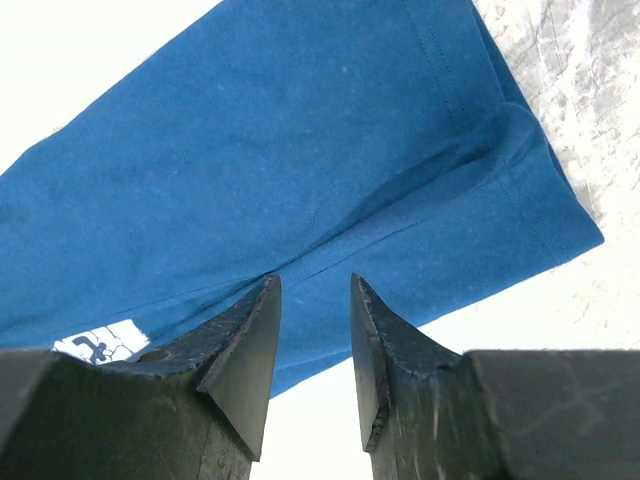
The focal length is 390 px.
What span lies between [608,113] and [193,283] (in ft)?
0.81

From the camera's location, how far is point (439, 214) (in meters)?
0.21

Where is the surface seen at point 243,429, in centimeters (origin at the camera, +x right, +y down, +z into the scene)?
(-2.0, 4.5, 9.2)

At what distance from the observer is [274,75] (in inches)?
7.86

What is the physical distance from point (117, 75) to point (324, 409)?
0.808 ft

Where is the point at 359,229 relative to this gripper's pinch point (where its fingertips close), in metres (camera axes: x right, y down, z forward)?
(0.022, -0.023, 0.057)

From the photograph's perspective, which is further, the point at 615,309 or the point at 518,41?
the point at 615,309

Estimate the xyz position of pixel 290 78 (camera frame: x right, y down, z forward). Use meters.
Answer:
(-0.019, -0.081, 0.199)

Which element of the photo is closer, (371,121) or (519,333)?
(371,121)

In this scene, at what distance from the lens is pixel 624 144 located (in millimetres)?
195

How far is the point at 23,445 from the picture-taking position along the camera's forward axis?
1.25 inches

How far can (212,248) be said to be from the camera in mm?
237

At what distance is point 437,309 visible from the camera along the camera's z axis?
0.23 m

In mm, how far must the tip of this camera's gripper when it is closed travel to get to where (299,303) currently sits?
87

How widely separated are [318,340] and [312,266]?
4.7 centimetres

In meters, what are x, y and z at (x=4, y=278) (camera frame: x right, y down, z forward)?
(-0.219, 0.027, 0.263)

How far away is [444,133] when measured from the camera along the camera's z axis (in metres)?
0.20

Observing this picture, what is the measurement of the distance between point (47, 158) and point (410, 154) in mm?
208

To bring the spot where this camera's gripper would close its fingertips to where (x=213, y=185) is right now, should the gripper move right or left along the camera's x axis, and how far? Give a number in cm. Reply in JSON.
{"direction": "left", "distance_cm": 6.0}

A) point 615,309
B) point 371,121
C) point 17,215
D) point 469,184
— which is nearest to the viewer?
point 469,184

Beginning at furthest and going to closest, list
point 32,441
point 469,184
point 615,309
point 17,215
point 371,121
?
point 17,215 > point 615,309 > point 371,121 > point 469,184 > point 32,441

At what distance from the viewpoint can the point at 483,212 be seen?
0.20m

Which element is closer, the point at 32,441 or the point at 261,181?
the point at 32,441

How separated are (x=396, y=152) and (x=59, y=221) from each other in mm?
211

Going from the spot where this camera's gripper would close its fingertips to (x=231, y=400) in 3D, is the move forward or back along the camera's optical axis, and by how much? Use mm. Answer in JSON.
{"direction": "back", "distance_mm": 68}

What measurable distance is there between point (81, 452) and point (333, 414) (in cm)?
25.9

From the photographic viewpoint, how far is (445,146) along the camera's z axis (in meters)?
0.20
